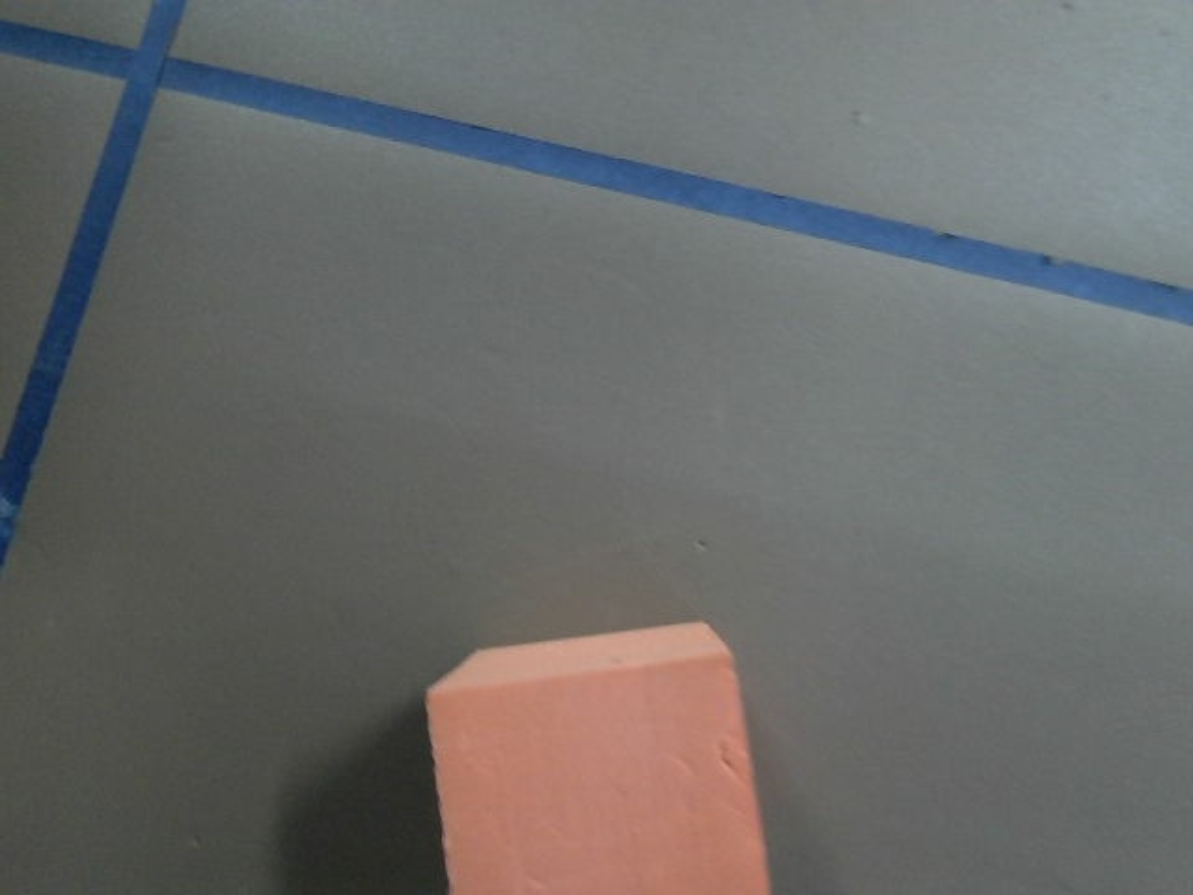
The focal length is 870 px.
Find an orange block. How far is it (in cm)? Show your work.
Pixel: (593, 772)
Opposite edges: (438, 794), (747, 756)
Size in pixels = √((747 - 438)² + (794 - 756)²) = 311 px
Real size ≈ 6.1 cm
Depth = focal length · real size / size in pixels = 870 · 6.1 / 311 = 17.1 cm
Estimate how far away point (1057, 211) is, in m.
0.244
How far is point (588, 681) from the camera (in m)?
0.173
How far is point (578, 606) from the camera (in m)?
0.233
